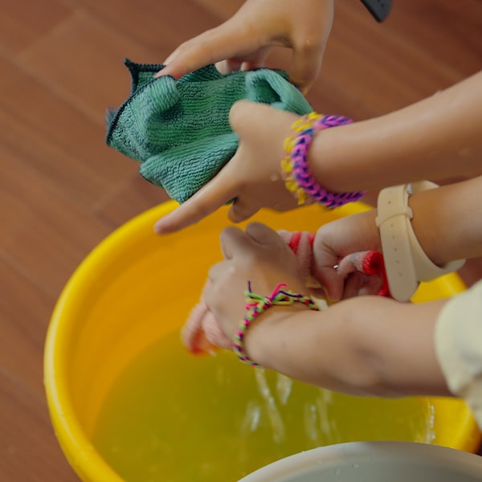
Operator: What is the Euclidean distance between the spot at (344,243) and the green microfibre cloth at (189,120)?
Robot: 0.188m
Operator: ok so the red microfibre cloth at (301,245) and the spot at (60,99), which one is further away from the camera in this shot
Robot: The spot at (60,99)
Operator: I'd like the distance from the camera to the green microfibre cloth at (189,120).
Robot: 0.836m
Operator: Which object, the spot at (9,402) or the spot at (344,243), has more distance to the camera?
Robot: The spot at (9,402)
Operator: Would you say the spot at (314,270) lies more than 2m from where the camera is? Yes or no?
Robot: No
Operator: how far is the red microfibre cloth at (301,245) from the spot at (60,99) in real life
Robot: 0.519m
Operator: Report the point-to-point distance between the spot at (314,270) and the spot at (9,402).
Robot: 0.382m
